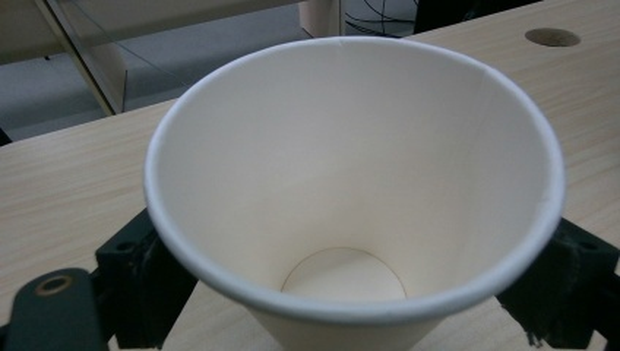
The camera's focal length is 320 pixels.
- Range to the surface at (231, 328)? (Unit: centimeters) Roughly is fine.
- 14 centimeters
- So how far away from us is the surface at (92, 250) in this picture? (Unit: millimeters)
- 177 millimeters
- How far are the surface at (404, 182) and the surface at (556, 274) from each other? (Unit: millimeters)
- 53 millimeters
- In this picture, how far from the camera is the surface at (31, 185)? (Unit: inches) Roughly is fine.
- 9 inches
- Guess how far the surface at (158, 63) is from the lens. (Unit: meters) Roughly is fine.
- 1.73 meters
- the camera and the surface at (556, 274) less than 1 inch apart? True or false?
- false
